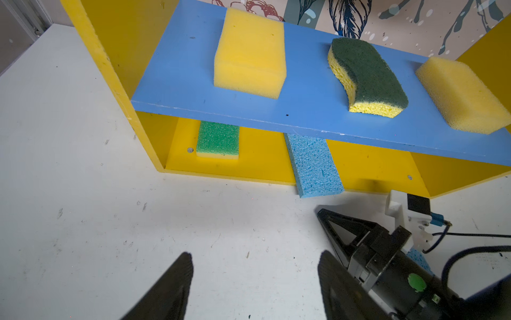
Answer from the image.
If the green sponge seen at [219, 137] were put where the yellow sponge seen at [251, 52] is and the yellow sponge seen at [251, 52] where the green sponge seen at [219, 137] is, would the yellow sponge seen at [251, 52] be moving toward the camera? no
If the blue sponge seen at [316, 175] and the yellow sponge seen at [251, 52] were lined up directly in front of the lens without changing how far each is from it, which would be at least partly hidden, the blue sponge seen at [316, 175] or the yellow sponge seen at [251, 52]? the blue sponge
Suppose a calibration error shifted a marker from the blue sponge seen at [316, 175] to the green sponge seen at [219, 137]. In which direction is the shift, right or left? left
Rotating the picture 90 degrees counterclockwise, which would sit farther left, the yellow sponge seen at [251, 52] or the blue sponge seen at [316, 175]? the yellow sponge
